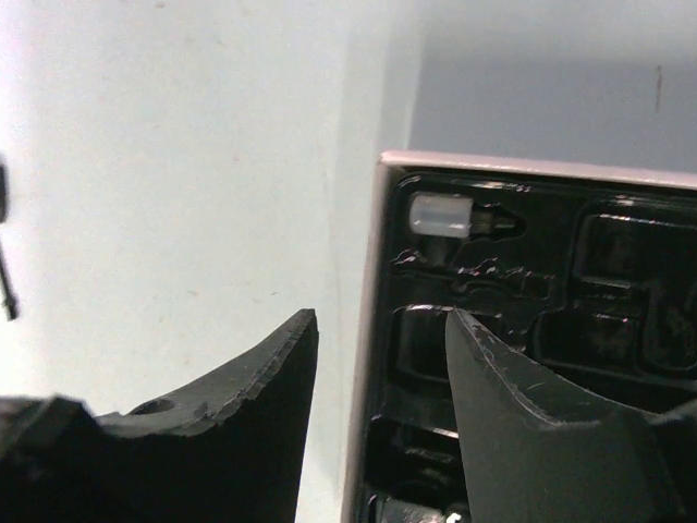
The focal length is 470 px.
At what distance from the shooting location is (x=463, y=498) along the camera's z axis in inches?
10.21

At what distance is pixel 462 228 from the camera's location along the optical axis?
24.0 centimetres

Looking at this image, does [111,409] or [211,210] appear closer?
[211,210]

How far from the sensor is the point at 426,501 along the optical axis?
0.872 ft

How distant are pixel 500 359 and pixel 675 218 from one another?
183 millimetres

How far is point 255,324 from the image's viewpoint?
1.154ft

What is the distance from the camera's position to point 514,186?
8.96 inches

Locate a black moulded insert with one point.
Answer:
(680, 272)

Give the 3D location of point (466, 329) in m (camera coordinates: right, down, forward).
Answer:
(0.030, 0.017, 0.118)

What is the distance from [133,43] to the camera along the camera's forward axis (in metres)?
0.363

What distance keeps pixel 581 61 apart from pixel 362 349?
0.208m

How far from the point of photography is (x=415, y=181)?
24.3 centimetres

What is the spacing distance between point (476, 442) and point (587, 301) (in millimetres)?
171

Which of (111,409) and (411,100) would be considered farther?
(111,409)

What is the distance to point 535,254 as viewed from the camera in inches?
9.05

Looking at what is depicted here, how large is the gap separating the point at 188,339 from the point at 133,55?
22.0 cm

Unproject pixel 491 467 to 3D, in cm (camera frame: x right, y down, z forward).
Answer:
(2.7, 3.9, 8.6)

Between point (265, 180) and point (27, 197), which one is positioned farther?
point (27, 197)
